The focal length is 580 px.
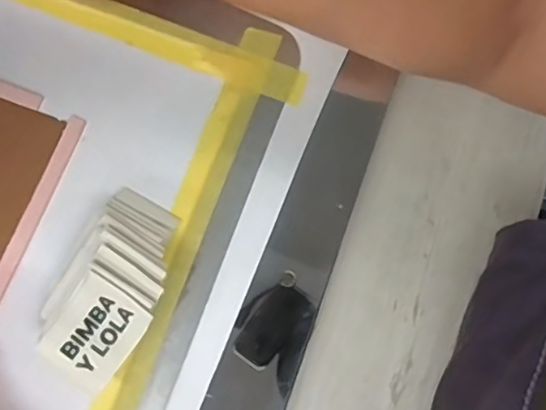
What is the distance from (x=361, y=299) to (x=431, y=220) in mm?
68

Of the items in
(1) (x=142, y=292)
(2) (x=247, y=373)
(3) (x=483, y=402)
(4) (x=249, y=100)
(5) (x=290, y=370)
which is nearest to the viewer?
(3) (x=483, y=402)

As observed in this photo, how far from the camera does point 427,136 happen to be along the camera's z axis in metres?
0.376

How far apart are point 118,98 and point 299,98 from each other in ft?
0.372

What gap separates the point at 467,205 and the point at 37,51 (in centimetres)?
29.0

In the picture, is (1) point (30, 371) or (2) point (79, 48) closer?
(1) point (30, 371)

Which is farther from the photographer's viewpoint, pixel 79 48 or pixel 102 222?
pixel 79 48

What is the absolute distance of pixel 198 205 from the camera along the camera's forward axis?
13.63 inches

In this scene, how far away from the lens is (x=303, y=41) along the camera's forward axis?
0.373m

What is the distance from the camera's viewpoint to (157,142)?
0.356 m

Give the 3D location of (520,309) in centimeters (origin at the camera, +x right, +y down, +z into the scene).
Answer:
(10.7, 4.5, 25.3)

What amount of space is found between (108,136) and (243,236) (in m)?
0.103

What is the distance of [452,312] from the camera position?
36.0 centimetres

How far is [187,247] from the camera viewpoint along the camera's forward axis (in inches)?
13.41

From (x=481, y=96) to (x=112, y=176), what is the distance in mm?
236

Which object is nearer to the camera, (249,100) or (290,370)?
(290,370)

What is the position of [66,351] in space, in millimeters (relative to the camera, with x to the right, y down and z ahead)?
(-107, 75, 300)

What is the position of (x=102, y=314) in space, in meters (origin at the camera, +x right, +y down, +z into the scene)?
(-0.089, 0.058, 0.305)

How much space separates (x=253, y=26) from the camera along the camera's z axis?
0.373m

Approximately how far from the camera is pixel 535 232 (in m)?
0.260

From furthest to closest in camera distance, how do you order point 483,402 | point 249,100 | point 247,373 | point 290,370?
point 247,373, point 249,100, point 290,370, point 483,402

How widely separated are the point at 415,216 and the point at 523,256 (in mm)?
110

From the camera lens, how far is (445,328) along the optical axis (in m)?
0.355
